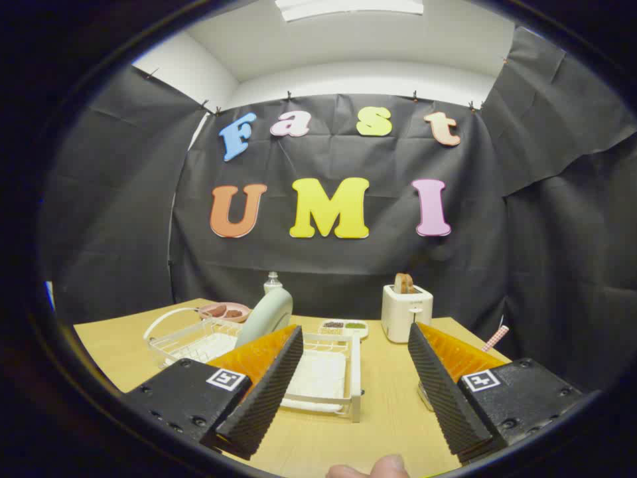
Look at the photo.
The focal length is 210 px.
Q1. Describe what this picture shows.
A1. A gripper with two orange and black fingers faces a light wooden table holding a white dish rack, a toaster and other kitchen items, with colorful letters reading "Fast UMI" on a black curtain behind.

Q2. How much distance separates the camera from pixel x=345, y=125? Give it in m.
A2. about 0.95 metres

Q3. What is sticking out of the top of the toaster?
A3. Slices of bread are sticking out of the top of the toaster.

Q4. Given pixel x=394, y=257 and the dish rack at pixel x=327, y=378, return the one closer to the camera.
A4. the dish rack at pixel x=327, y=378

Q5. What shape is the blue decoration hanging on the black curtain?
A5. It is shaped like the letter F.

